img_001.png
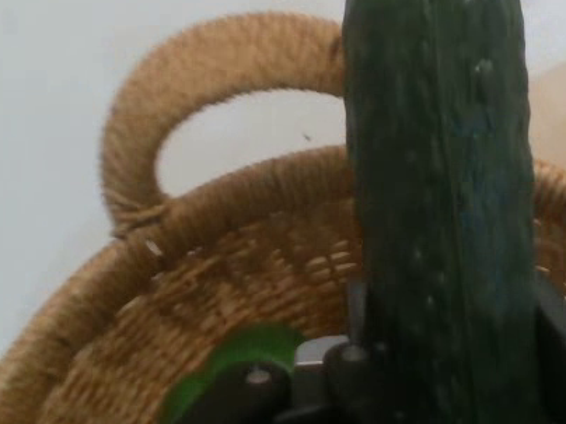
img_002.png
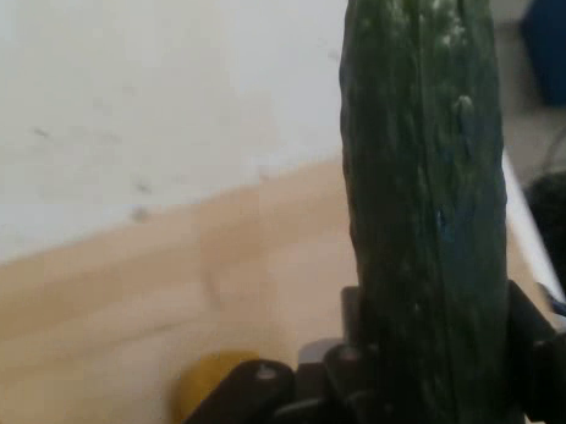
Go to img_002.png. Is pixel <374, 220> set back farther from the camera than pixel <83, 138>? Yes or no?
no
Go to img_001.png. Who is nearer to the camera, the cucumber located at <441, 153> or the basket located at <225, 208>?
the cucumber
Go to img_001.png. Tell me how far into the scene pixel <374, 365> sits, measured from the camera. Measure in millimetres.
131 mm
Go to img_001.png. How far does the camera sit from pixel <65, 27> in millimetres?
429 mm
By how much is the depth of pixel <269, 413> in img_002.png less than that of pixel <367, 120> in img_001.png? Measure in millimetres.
21 mm
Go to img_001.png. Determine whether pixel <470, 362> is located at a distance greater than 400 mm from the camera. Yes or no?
no
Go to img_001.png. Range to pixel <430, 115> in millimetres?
142 mm
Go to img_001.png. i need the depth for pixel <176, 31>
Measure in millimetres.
407 mm
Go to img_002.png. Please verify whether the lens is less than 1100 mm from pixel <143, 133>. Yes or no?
yes
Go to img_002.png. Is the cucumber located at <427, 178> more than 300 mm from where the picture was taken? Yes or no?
no
